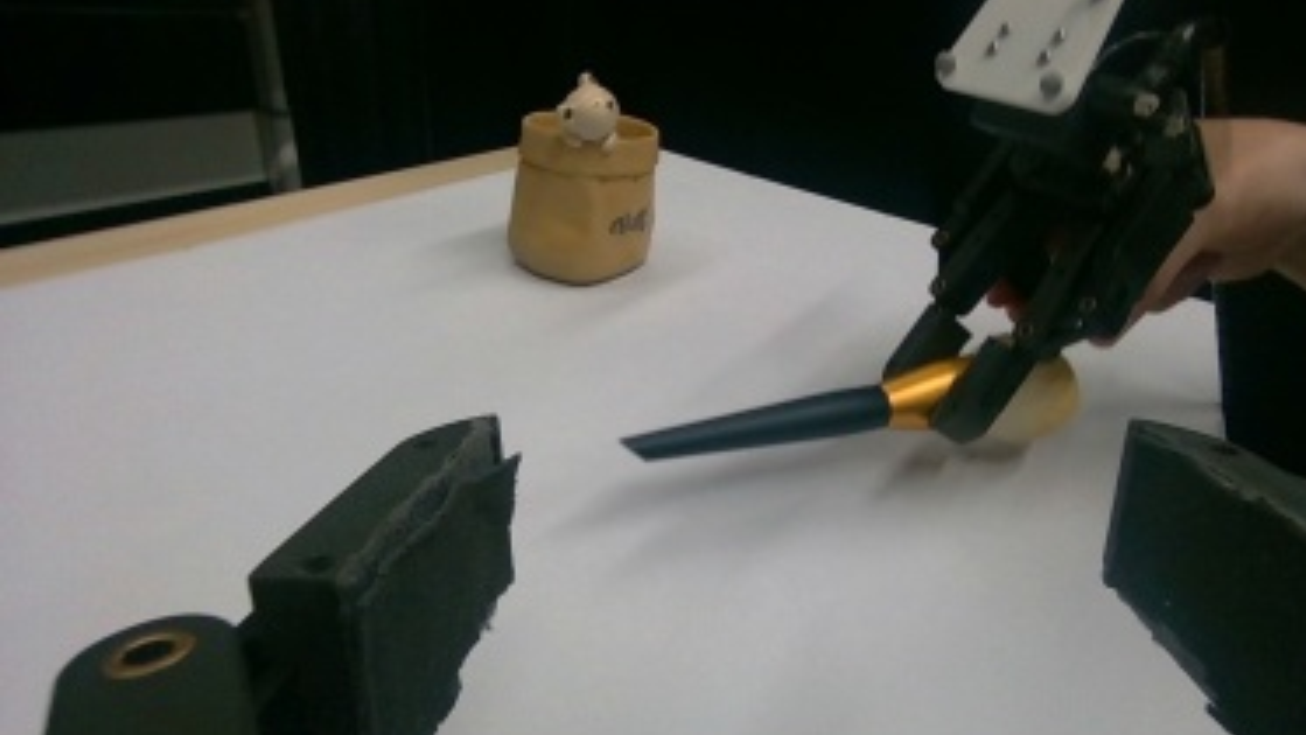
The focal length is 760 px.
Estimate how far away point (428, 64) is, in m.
1.58
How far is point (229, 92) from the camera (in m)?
1.49
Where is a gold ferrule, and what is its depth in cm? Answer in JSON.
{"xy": [915, 390], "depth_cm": 28.3}
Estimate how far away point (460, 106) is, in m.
1.58
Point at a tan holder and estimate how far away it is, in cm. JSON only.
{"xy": [579, 232], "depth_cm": 40.2}
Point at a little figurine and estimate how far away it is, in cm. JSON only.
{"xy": [589, 106], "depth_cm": 36.8}
